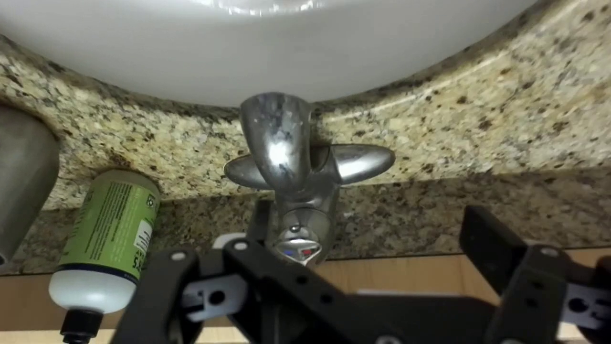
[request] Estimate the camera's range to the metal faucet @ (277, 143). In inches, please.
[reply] Approx. 8.3 in
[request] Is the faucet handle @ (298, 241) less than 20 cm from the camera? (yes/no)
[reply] No
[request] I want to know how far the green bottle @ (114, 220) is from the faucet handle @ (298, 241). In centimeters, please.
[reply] Approx. 17.8 cm
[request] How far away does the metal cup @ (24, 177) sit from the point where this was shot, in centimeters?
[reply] Approx. 26.9 cm
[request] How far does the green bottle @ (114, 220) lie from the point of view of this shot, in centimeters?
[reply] Approx. 31.9 cm
